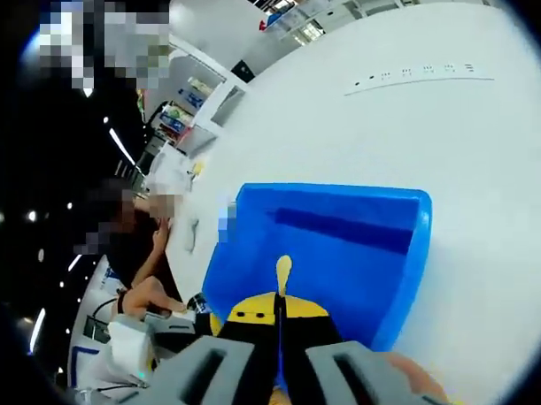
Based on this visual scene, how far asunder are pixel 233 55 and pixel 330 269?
119.9 cm

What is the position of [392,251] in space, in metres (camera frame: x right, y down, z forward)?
(0.100, 0.041, 0.126)

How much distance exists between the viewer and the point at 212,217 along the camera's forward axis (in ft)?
1.43

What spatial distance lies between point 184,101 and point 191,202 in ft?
2.85

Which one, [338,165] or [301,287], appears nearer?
[301,287]

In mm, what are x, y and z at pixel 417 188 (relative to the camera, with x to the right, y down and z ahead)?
(130, -13, 128)

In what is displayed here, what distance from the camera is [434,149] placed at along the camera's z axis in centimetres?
12.2

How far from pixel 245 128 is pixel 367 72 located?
39.2 centimetres

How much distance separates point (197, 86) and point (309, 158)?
0.94m

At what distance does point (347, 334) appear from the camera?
0.12 m

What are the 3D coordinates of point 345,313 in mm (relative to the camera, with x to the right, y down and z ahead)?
(64, 98, 132)

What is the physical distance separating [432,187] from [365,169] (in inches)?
3.08

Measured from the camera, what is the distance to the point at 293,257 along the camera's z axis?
205 millimetres

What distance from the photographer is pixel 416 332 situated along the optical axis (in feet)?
0.26

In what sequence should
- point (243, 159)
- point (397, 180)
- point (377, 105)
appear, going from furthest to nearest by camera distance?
point (243, 159), point (377, 105), point (397, 180)

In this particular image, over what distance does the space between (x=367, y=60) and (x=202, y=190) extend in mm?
595

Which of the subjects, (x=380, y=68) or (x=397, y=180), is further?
(x=380, y=68)

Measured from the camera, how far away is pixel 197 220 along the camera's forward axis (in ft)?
1.71

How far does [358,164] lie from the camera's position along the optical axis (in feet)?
0.62

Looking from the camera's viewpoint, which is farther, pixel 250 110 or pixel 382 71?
pixel 250 110

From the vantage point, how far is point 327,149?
237 millimetres

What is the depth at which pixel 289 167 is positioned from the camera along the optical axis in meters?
0.28

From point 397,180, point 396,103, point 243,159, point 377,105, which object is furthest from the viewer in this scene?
point 243,159
